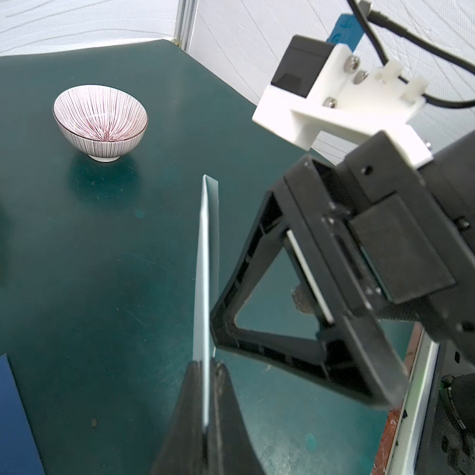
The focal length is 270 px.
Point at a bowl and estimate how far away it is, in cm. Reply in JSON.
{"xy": [102, 120], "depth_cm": 38.0}
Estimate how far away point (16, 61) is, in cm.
44.8
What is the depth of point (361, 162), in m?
0.092
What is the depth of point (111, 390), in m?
0.222
